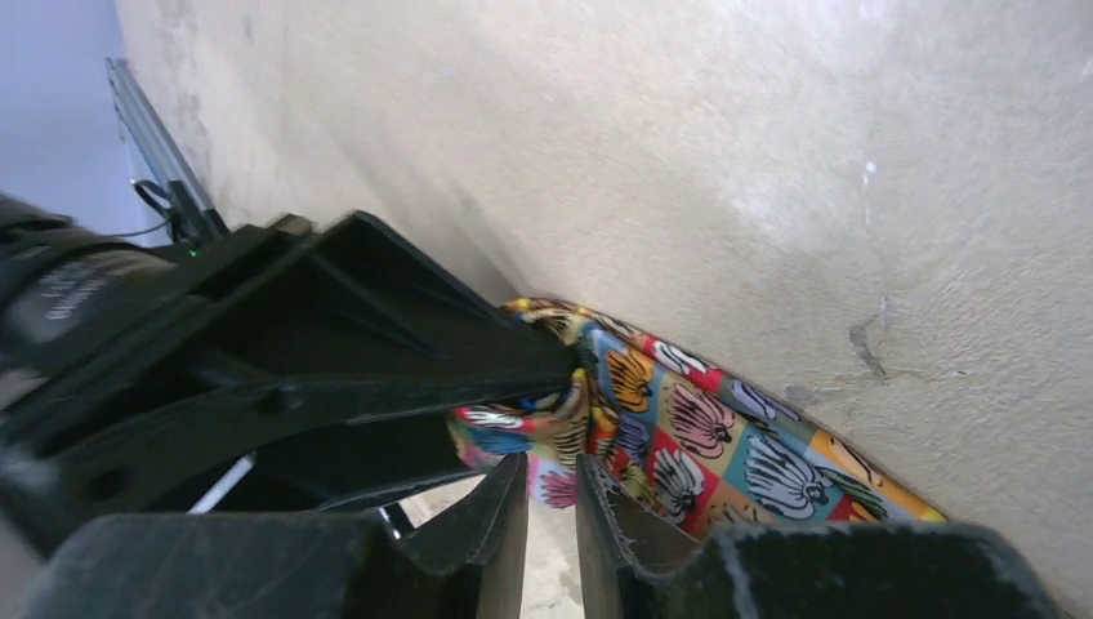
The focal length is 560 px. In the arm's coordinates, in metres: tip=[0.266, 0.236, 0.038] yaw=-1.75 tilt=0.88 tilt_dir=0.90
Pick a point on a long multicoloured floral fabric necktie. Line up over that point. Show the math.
Long multicoloured floral fabric necktie: pixel (712, 451)
Going straight down, the gripper lands at: (614, 418)
Offset right in the image ≈ 0.032 m
Offset up in the image ≈ 0.004 m
Image right, in the arm's axes = (cos(yaw), sin(yaw)) = (cos(-1.75), sin(-1.75)) = (-0.178, -0.984)
Image up, in the arm's axes = (-sin(yaw), cos(yaw)) = (0.984, -0.178)
Move = offset right · image right + offset up · image up = 0.032 · (-0.178, -0.984) + 0.004 · (0.984, -0.178) = (-0.002, -0.032) m
Target = tip + move = (0.266, 0.236) + (-0.002, -0.032) = (0.264, 0.204) m
Distance to move = √((-0.002)² + (-0.032)²) = 0.032 m
Lined up before moving (within 0.02 m)? 0.032 ≥ 0.02, so no
